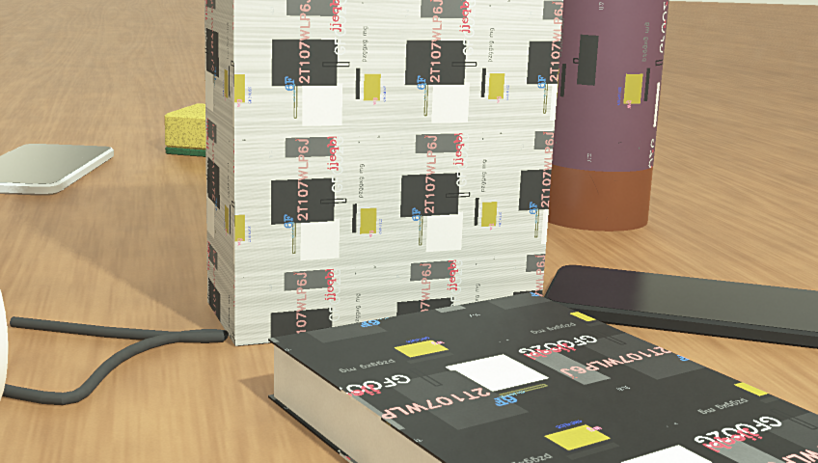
point-to-point distance the phone at (x=48, y=167)–the spot at pixel (x=67, y=183):
4 cm.
the spot at pixel (x=511, y=245) or the phone at (x=48, y=167) farther away:
The phone at (x=48, y=167).
nearest to cam (the spot at pixel (x=461, y=68)|the spot at pixel (x=67, y=183)):
The spot at pixel (x=461, y=68).
3D distance between the spot at pixel (x=190, y=224) and the spot at pixel (x=307, y=172):
24 cm.
range to the spot at pixel (x=789, y=365):
48 cm.
range the spot at pixel (x=461, y=68) to the spot at pixel (x=558, y=425):
19 cm.
the spot at pixel (x=307, y=172) depth:
47 cm.
